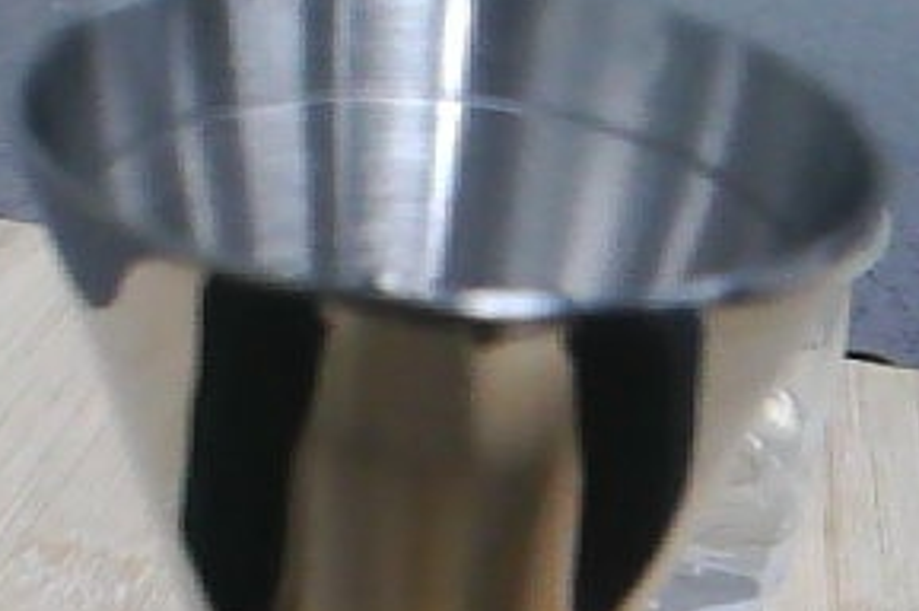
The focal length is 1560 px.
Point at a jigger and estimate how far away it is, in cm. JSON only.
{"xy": [453, 252], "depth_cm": 10.5}
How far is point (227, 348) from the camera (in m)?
0.071
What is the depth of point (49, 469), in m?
0.250
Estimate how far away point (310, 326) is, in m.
0.068
